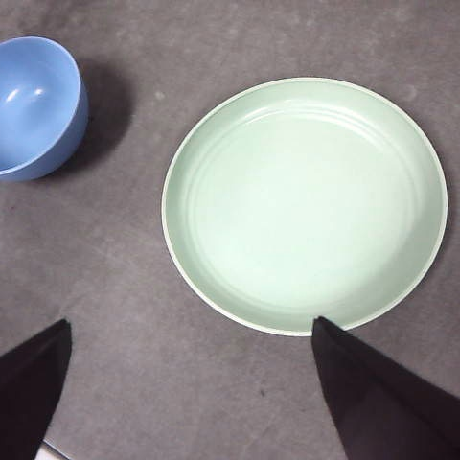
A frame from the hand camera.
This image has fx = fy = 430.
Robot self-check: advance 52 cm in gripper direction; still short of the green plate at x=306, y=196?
no

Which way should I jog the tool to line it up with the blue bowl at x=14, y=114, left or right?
Left.

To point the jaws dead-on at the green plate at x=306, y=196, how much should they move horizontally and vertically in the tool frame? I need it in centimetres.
It's 8.8 cm to the right and 2.6 cm down in the gripper's frame.

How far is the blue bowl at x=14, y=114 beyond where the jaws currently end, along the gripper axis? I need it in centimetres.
Still 32.9 cm.

